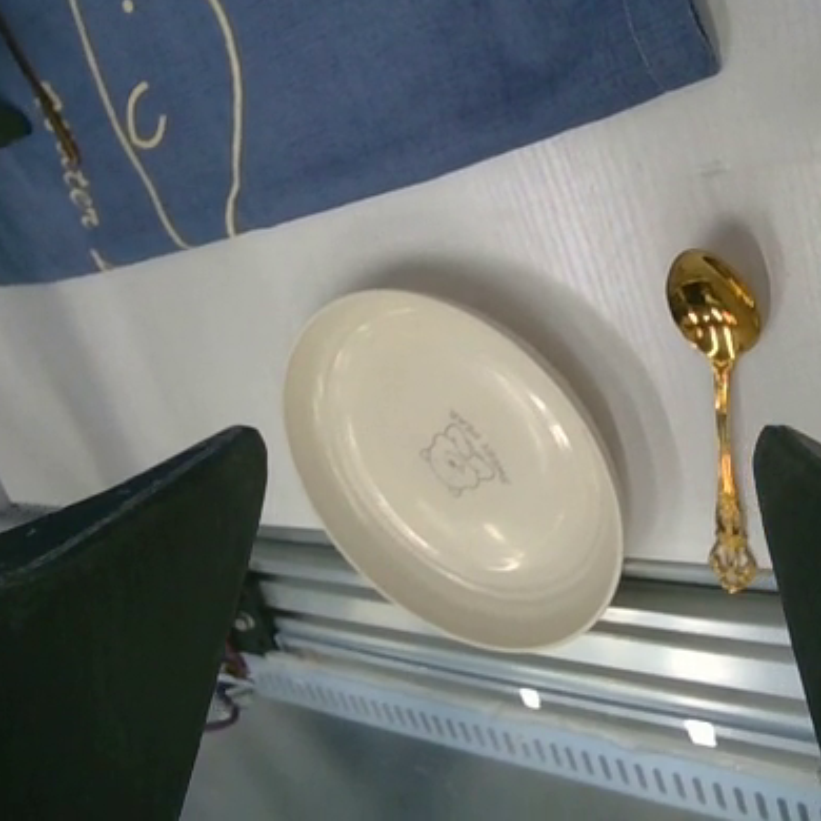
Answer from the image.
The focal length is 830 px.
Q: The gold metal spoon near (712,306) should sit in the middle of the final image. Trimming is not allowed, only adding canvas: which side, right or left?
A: Right.
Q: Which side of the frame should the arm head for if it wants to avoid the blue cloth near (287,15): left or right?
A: Right.
